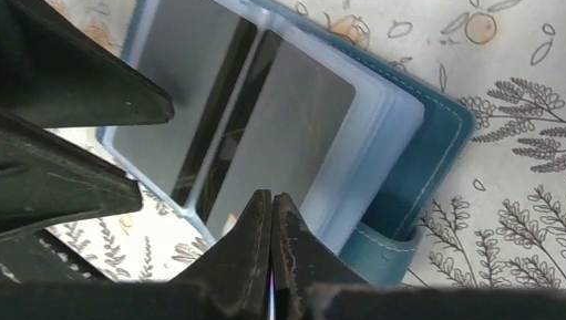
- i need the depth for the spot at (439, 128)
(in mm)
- 152 mm from the camera.
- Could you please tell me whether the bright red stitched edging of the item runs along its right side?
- The stitched edging does run along the right side, but it is teal-blue rather than bright red.
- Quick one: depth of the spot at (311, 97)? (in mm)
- That's 165 mm.
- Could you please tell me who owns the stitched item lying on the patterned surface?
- I'm sorry, but the photo can't show who owns it.
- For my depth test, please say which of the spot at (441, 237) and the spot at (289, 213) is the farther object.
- The spot at (441, 237) is more distant.
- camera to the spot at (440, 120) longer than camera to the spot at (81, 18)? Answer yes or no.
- No
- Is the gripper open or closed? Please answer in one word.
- Open
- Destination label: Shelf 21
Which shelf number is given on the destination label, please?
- The destination label gives shelf 21.
